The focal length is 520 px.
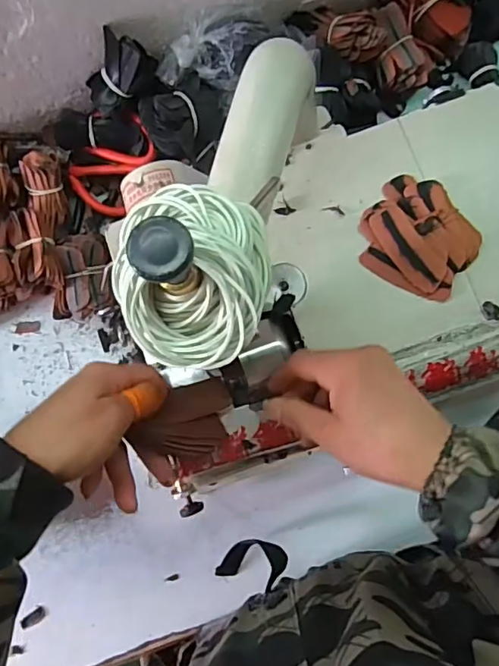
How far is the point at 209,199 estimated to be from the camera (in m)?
0.225

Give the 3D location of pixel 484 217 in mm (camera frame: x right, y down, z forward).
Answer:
(180, -89, 402)

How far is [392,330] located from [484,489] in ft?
0.507

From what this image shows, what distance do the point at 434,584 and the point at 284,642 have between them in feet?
0.461

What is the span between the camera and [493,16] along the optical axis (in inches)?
21.40

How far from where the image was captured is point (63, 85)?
1.726 feet

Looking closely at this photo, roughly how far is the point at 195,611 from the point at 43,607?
0.155 meters

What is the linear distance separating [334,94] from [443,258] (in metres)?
0.227

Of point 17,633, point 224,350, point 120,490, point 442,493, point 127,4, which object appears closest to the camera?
point 224,350

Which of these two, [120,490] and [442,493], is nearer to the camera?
[442,493]

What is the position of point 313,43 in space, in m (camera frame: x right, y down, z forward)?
(0.060, -0.271, 0.492)

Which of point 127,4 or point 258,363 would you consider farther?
point 127,4

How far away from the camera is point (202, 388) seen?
0.384 meters

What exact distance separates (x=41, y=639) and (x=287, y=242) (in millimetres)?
457

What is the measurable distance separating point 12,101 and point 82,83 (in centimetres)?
7.1

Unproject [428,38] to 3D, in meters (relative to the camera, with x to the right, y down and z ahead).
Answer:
(0.185, -0.305, 0.543)

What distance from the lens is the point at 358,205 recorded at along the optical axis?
0.408 metres

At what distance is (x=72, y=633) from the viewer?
52.2 cm

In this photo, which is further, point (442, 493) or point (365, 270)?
point (365, 270)

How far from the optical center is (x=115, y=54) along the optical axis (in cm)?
47.9

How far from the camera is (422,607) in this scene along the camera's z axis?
38.1 cm

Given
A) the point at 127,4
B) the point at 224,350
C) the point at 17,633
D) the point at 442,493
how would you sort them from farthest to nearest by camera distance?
the point at 17,633 → the point at 127,4 → the point at 442,493 → the point at 224,350

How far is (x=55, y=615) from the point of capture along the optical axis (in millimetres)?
524
